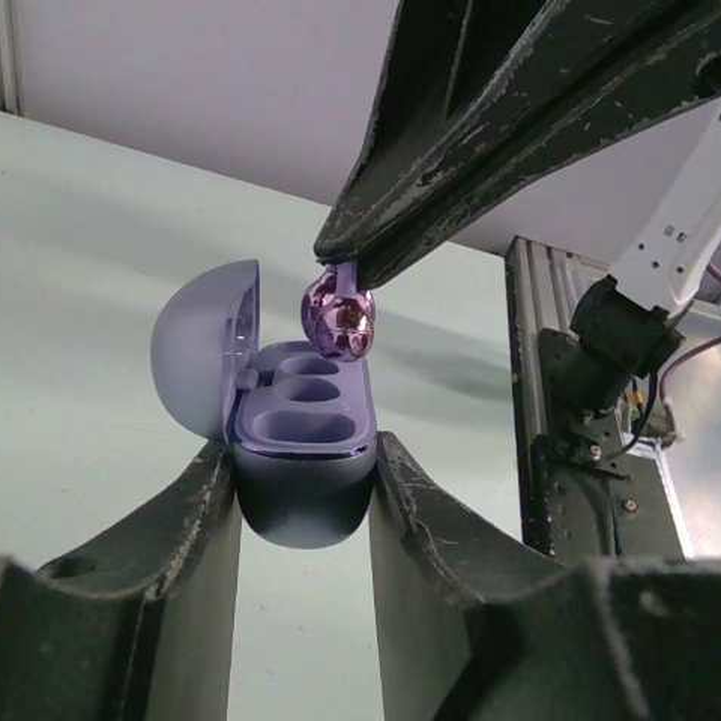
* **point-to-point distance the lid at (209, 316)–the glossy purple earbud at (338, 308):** 2.7cm
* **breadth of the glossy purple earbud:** 1.5cm
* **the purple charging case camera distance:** 13.0cm
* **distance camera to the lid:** 13.5cm
